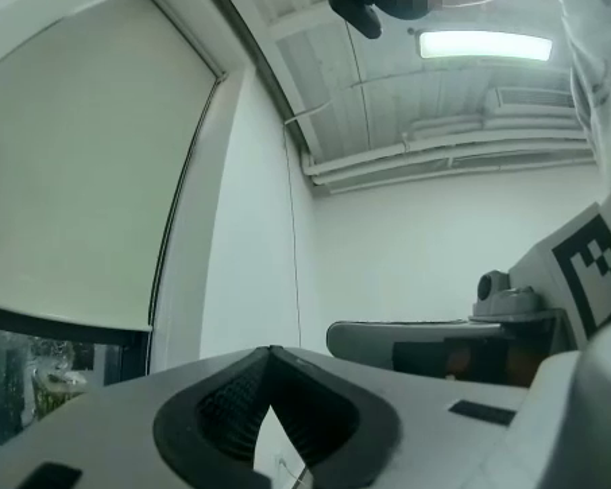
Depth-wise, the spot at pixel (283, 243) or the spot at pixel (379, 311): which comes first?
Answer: spot at pixel (283, 243)
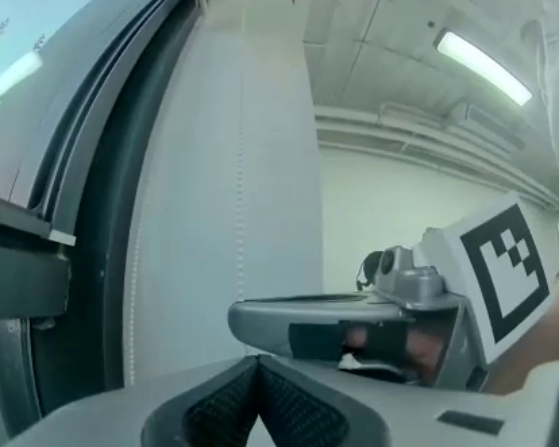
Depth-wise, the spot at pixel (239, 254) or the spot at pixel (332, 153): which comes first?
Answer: spot at pixel (239, 254)
